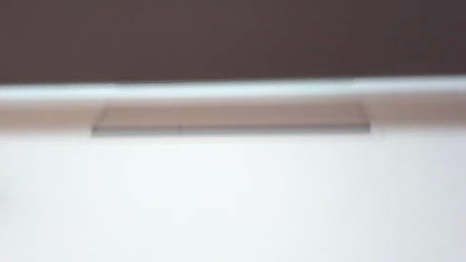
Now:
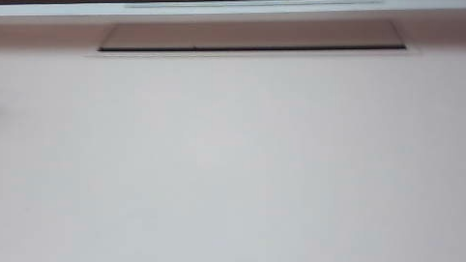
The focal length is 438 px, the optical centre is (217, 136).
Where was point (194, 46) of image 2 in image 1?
[180, 129]
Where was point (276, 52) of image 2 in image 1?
[255, 134]
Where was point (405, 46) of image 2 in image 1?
[371, 126]
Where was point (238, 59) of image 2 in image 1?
[220, 141]
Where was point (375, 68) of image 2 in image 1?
[344, 149]
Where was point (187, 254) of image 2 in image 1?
out of view
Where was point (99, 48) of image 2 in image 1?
[91, 131]
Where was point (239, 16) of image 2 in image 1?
[221, 98]
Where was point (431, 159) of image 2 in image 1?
[394, 240]
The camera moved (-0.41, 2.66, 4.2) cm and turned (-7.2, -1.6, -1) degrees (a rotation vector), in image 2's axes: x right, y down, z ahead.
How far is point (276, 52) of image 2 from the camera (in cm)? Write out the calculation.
In image 1: (255, 134)
Lens distortion: small
Without the rotation = (255, 134) rotated by (7.2, 1.6, 1) degrees = (268, 79)
Parallax in y = 79 - 52 = 27 px
Pixels from centre = 79 - 136 = -57 px
Depth = (focal length * move down - pixels from centre * move ahead) / parallax = (438 * 2.66 - (-57) * 4.2) / 27 = (1165.08 - (-239.4)) / 27 = 1404.48 / 27 = 52.0 cm
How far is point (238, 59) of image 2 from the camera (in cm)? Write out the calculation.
In image 1: (220, 141)
Lens distortion: small
Without the rotation = (220, 141) rotated by (7.2, 1.6, 1) degrees = (233, 86)
Parallax in y = 86 - 59 = 27 px
Pixels from centre = 86 - 136 = -50 px
Depth = (focal length * move down - pixels from centre * move ahead) / parallax = (438 * 2.66 - (-50) * 4.2) / 27 = (1165.08 - (-210)) / 27 = 1375.08 / 27 = 50.9 cm
